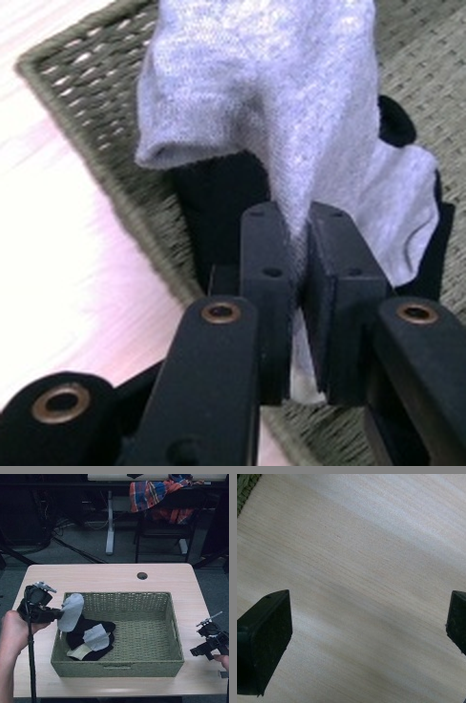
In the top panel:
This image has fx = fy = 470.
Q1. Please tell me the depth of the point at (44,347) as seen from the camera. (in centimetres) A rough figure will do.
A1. 30cm

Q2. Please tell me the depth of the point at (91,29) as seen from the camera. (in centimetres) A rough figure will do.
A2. 22cm

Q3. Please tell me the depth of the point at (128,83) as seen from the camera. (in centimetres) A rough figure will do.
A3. 26cm

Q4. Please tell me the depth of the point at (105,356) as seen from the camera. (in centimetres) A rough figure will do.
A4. 29cm

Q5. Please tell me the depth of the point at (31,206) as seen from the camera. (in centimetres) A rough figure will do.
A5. 32cm

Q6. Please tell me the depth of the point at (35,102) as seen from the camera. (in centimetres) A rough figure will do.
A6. 34cm

